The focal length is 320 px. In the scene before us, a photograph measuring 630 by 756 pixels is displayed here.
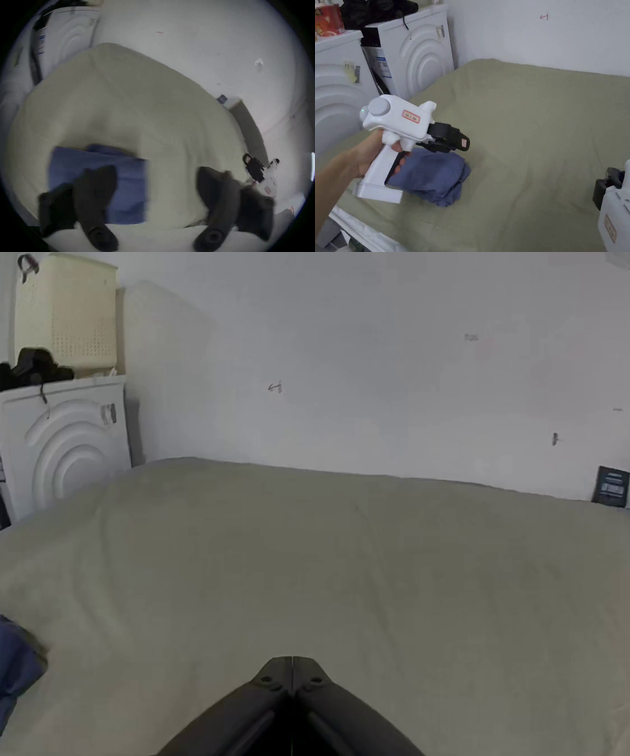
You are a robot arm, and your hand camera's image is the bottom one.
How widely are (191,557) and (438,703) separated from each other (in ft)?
1.31

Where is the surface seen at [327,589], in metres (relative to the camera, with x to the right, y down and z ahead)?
(0.016, 0.112, 0.408)

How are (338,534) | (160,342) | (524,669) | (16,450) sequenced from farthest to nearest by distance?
(160,342) → (16,450) → (338,534) → (524,669)

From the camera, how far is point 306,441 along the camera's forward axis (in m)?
1.10

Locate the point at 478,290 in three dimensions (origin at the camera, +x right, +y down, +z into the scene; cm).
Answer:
(52.6, -67.8, 79.1)

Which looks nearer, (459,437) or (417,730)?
(417,730)

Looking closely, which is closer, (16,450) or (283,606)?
(283,606)

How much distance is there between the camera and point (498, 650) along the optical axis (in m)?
0.29

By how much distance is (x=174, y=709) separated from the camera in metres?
0.23

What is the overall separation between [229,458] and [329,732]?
47.01 inches

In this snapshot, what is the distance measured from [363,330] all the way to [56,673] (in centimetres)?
110.0

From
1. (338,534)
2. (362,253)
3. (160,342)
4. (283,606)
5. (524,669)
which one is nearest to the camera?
(524,669)

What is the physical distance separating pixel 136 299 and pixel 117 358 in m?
0.27

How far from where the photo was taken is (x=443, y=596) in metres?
0.39

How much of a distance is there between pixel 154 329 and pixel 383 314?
0.89 m

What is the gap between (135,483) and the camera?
83.5 cm

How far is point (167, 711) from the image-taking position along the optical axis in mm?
222

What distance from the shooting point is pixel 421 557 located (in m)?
0.49

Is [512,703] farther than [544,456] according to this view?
No

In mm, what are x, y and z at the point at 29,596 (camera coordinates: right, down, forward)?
(-421, 133, 331)

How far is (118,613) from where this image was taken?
334 mm

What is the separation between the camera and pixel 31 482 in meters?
0.69

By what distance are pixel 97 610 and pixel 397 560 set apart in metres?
0.44
